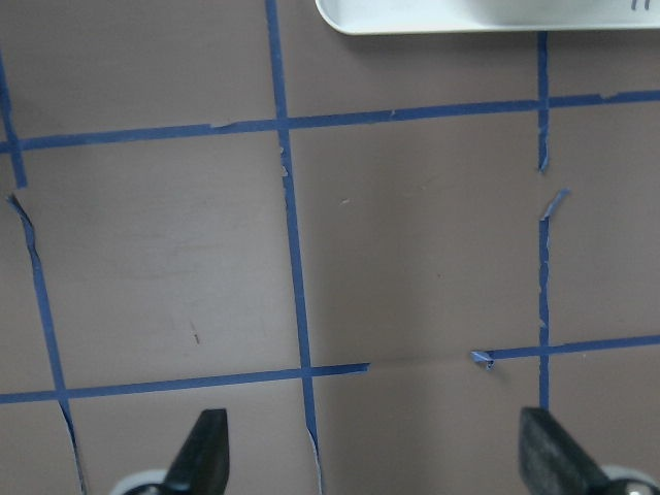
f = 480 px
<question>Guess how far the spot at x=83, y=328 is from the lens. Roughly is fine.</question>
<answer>~0.46 meters</answer>
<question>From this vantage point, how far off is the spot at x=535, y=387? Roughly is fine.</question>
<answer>~0.48 meters</answer>
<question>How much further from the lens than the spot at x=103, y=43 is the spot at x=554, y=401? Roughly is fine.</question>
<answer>~0.07 meters</answer>
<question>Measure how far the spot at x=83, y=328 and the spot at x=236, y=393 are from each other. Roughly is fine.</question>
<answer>~0.16 meters</answer>
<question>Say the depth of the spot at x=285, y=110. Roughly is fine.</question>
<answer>~0.43 meters</answer>
